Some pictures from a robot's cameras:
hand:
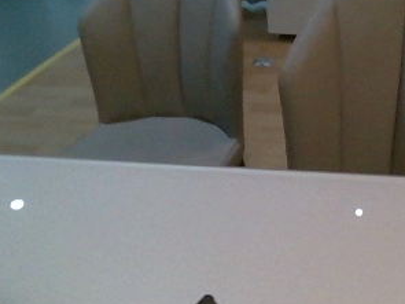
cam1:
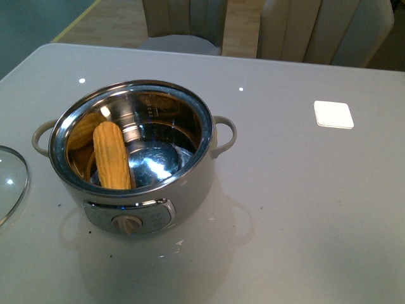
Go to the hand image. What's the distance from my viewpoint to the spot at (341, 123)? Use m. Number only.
1.014
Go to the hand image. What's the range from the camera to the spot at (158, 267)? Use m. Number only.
0.662
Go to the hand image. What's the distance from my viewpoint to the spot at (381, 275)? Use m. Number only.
0.600
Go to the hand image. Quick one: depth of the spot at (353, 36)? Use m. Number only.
0.983
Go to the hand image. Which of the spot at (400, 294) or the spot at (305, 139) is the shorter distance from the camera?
spot at (400, 294)
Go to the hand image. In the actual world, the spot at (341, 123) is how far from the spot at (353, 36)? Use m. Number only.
0.159
